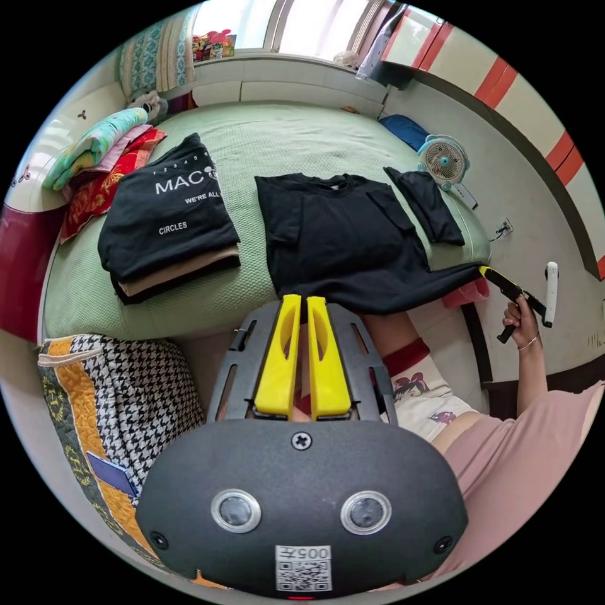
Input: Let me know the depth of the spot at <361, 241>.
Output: Approximately 41.7 cm
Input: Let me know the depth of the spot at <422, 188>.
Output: Approximately 51.1 cm
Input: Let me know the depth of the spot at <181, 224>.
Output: Approximately 26.7 cm
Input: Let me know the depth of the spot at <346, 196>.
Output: Approximately 46.4 cm
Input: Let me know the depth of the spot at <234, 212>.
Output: Approximately 38.3 cm
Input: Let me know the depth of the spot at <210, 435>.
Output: Approximately 4.5 cm
